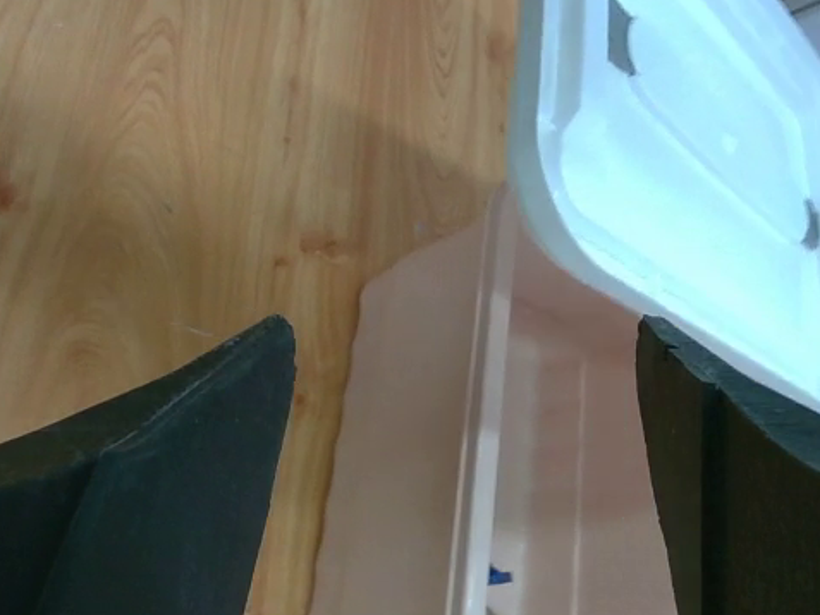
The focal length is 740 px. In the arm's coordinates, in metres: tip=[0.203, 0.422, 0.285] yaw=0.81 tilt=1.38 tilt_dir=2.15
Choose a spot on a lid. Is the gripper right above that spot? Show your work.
Lid: pixel (685, 172)
Going straight down, the gripper lands at: (7, 444)
Gap right in the picture ~ 0.137 m
Gap up in the picture ~ 0.097 m
Picture right, in the arm's axes = (cos(yaw), sin(yaw)) = (cos(0.81), sin(0.81)) = (0.689, 0.724)
Picture up, in the arm's axes = (-sin(yaw), cos(yaw)) = (-0.724, 0.689)
Move = gap right * picture right + gap up * picture up = 0.137 * (0.689, 0.724) + 0.097 * (-0.724, 0.689) = (0.024, 0.166) m
Target = tip + move = (0.203, 0.422) + (0.024, 0.166) = (0.227, 0.588) m
Length of the move = sqrt(0.024**2 + 0.166**2) = 0.168 m
Lined up (within 0.02 m)? 0.168 >= 0.02, so no
